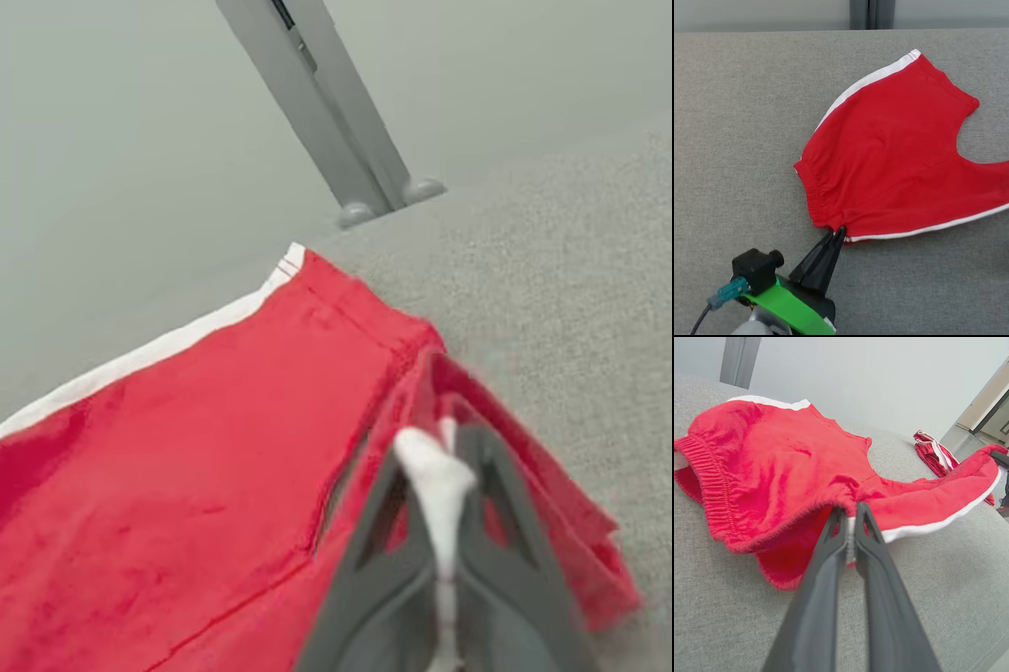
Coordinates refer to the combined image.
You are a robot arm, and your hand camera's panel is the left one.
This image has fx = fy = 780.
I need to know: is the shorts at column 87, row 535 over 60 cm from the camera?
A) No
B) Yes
A)
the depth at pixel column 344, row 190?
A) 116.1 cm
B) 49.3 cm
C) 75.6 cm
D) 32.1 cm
C)
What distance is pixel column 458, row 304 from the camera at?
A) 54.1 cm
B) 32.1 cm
B)
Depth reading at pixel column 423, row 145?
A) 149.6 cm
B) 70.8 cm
B)
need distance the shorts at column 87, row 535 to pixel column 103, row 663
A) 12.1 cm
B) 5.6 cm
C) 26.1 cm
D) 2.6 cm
B)
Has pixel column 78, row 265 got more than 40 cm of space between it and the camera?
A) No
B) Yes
B)
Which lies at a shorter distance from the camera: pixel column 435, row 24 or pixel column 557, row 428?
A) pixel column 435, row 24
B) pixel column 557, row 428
B)
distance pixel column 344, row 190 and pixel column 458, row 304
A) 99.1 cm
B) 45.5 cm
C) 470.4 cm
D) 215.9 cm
B)
